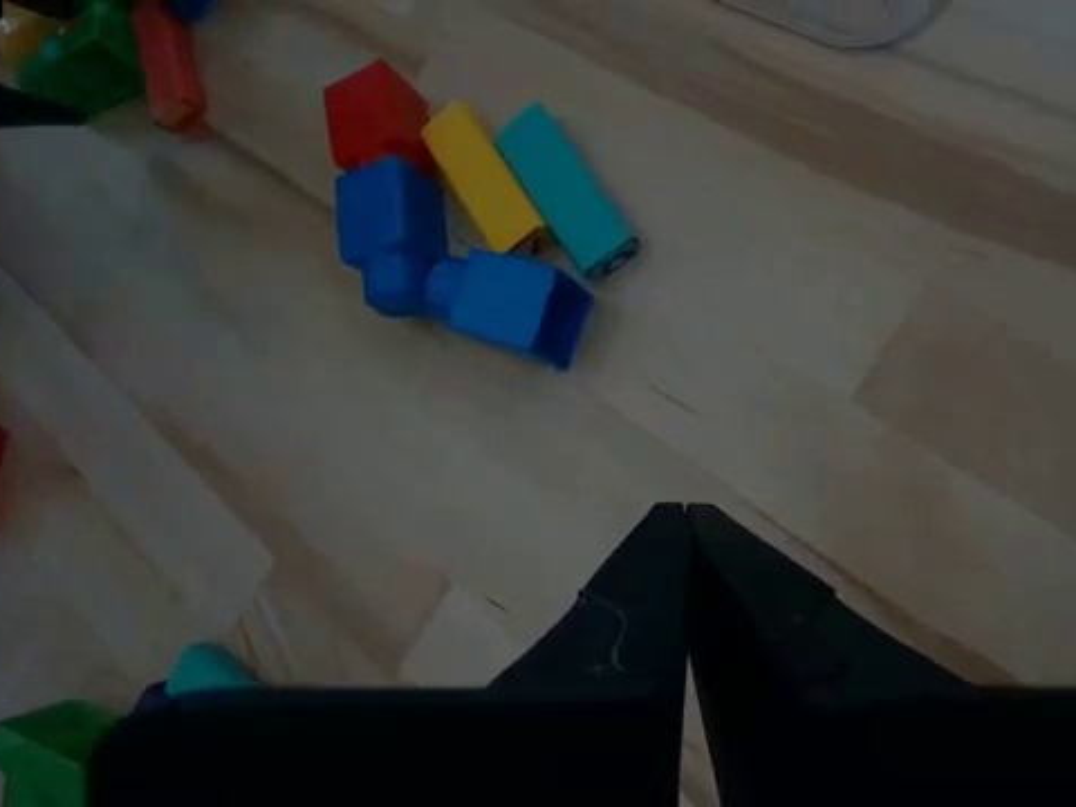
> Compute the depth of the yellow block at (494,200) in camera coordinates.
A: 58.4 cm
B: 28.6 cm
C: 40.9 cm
B
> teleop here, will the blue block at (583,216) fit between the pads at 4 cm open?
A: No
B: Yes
B
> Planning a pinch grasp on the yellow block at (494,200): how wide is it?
2.3 cm
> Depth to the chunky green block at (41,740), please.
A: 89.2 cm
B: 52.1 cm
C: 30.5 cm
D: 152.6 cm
C
